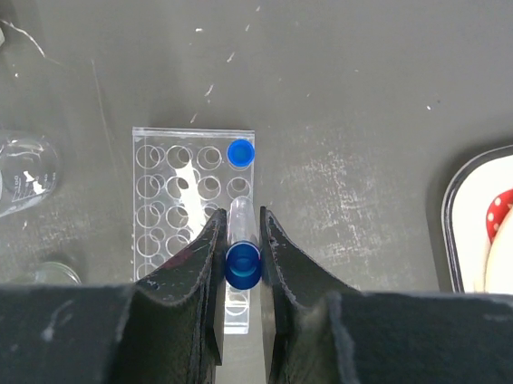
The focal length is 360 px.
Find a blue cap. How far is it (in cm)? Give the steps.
Position in the image: (243, 256)
Edge pixels: (242, 241), (242, 289)
Size in the image = 289 - 241 = 48 px
Physical size ≈ 1.6 cm
Depth = focal length * physical size / size in the image = 360 * 1.6 / 48 = 12.0 cm
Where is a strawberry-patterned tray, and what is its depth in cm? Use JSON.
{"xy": [487, 187], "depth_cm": 25.4}
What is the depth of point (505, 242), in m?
0.255
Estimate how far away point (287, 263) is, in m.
0.090
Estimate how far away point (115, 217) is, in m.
0.257
